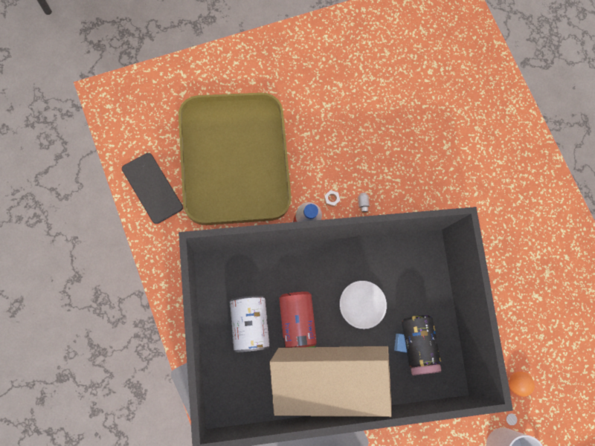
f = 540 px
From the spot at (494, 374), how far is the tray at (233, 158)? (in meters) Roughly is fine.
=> 0.72 m
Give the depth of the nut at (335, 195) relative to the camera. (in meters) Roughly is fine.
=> 1.24 m
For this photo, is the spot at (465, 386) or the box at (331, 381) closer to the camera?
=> the box at (331, 381)
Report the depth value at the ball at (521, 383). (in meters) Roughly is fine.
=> 1.15 m
